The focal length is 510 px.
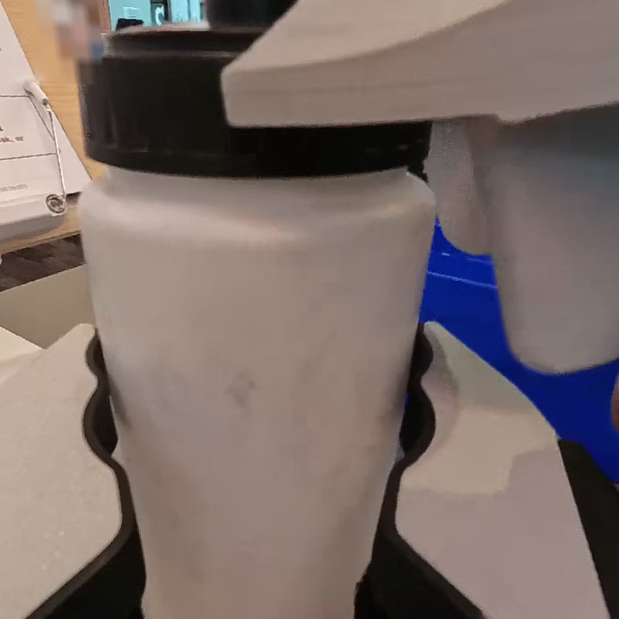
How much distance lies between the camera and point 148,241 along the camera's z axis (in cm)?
7.9

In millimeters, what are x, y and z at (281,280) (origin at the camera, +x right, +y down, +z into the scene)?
(-5, -4, 80)

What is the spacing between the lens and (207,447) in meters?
0.09

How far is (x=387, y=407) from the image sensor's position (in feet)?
0.34

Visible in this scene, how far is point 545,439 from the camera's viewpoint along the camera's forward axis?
3.55 inches

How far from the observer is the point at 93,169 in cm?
35.0

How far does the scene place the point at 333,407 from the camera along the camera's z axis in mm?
92

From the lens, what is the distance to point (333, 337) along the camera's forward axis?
8.7cm

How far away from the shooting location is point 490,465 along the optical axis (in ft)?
0.27

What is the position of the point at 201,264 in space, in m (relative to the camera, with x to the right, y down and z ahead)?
(-0.017, -0.006, 0.078)

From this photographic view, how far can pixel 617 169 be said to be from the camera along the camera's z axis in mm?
69

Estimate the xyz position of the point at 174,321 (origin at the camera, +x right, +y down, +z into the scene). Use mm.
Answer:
(-23, 3, 83)
